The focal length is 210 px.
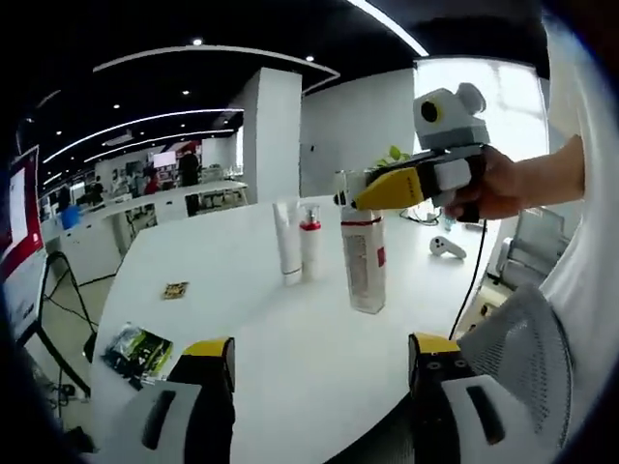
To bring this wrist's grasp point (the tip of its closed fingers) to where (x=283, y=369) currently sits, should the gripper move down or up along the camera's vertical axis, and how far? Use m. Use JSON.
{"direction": "down", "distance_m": 0.124}

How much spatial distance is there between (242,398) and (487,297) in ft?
7.008

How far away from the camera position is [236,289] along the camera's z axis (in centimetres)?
40.8

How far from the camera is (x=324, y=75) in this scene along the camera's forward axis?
107.10 inches

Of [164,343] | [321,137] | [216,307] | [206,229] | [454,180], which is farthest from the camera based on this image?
[321,137]

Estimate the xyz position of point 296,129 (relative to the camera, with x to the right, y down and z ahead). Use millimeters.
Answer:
(-346, -1796, 2835)

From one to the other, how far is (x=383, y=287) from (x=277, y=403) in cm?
19.2

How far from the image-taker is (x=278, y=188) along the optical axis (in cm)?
304.4

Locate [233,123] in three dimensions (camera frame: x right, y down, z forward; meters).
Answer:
(-2.408, -3.409, 4.695)

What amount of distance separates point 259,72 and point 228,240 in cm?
299.2

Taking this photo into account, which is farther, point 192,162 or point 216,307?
point 192,162

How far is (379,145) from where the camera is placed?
2.585m

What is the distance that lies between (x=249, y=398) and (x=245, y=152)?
339.0 centimetres

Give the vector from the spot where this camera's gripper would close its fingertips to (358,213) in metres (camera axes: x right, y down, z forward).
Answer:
(0.031, -0.072, 0.020)

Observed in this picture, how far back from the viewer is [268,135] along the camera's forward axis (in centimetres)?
263.5

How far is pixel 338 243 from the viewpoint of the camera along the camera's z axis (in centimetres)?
66.9

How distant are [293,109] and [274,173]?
3.566 feet

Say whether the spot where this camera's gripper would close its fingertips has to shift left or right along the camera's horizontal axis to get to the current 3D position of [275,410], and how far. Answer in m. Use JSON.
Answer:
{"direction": "left", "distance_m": 0.049}

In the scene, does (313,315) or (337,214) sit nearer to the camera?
(313,315)

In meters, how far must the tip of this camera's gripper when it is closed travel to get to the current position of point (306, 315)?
0.240

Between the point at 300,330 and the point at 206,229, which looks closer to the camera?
the point at 300,330

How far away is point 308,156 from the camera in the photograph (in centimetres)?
372.8

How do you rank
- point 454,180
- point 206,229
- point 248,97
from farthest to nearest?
point 248,97, point 206,229, point 454,180

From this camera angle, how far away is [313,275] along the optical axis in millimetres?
463

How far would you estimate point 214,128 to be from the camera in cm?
458.0

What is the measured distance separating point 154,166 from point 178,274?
5.202 metres

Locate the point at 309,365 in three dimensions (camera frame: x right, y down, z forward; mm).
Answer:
(-13, 171, 249)
